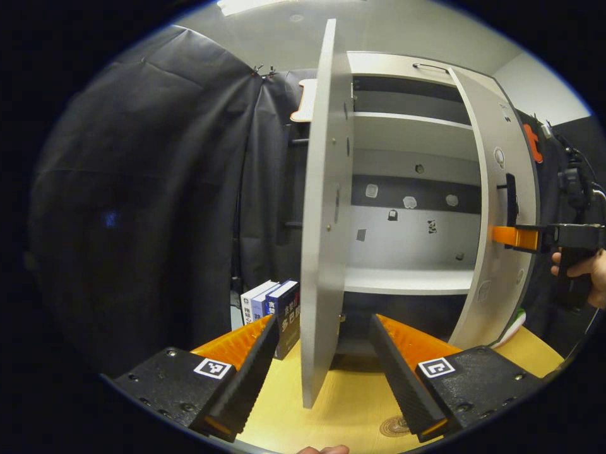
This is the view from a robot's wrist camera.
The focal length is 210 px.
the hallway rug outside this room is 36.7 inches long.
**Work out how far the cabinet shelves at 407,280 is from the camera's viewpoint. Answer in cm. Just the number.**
42.6

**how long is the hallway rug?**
36.7 inches

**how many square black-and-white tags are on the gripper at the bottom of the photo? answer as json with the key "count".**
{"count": 2}

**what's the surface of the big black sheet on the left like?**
wrinkled and creased

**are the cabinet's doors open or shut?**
the cabinet's doors are open.

